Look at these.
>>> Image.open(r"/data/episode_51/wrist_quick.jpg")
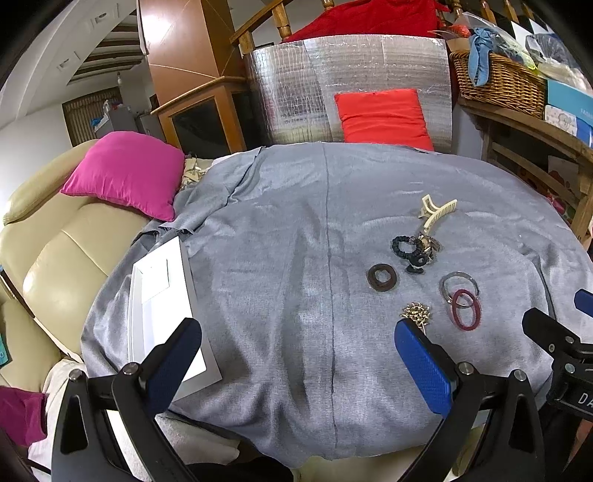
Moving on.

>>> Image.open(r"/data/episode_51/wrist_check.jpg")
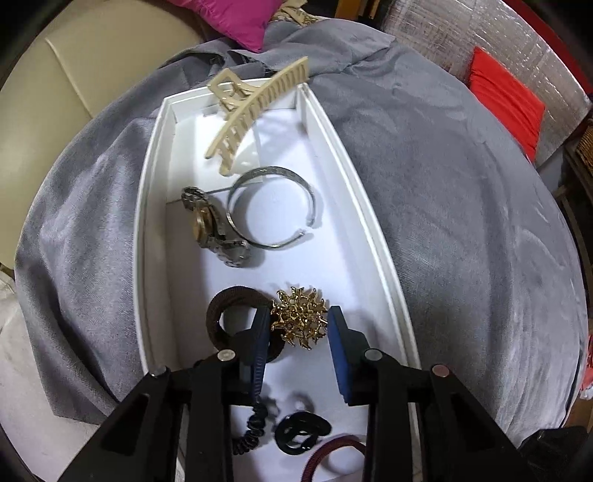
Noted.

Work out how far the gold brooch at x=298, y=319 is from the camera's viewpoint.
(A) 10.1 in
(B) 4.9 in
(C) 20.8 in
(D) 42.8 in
B
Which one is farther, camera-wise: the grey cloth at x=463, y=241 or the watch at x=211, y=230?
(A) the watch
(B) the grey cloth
B
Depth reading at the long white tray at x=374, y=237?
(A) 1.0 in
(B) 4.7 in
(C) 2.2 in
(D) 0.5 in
B
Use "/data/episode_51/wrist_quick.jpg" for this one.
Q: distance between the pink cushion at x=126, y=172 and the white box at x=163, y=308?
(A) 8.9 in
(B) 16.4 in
B
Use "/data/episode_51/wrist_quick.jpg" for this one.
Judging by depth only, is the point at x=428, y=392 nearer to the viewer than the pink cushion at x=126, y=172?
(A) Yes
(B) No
A
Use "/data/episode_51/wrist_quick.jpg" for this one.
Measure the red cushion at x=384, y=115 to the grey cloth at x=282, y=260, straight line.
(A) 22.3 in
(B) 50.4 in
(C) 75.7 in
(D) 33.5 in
D
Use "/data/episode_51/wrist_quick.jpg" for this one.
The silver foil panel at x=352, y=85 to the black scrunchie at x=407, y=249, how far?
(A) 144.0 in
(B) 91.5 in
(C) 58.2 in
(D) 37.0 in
D
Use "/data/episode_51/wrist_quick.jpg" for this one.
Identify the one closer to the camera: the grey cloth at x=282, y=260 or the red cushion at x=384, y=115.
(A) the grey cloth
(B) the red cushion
A
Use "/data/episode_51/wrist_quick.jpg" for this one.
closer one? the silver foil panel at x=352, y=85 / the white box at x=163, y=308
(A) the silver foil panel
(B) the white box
B
